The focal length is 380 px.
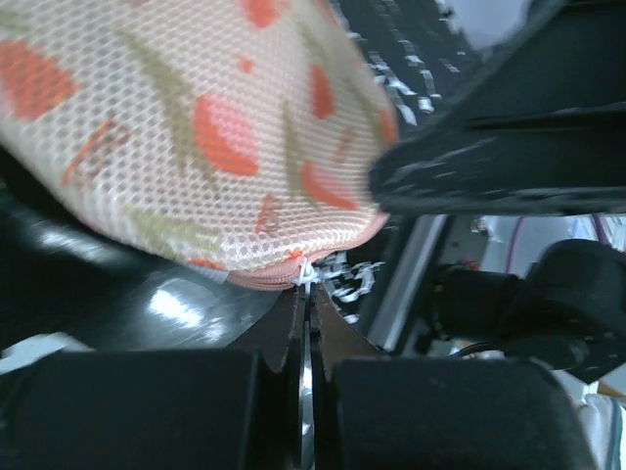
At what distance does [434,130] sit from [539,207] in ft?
0.12

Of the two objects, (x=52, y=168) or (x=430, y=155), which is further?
(x=430, y=155)

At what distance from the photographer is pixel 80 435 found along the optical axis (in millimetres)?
30

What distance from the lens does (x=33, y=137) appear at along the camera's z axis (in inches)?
3.68

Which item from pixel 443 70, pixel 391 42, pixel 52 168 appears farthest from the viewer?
pixel 443 70

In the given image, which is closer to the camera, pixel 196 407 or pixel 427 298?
pixel 196 407

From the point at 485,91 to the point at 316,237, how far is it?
7.0 centimetres

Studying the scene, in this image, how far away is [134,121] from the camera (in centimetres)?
10.6

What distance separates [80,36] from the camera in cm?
10.4

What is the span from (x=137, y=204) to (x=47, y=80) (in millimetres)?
38

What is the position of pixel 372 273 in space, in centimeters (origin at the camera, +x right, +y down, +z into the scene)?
(4.5, 2.8, 30.1)

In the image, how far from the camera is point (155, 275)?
0.647ft

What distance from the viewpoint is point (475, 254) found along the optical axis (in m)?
0.38

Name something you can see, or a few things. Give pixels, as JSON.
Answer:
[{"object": "bag", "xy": [197, 126]}]

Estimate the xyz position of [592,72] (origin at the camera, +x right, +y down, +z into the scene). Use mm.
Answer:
(77, -46, 105)

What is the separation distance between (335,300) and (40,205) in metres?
0.18

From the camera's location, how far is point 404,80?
0.32 m

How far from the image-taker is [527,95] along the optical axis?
110mm
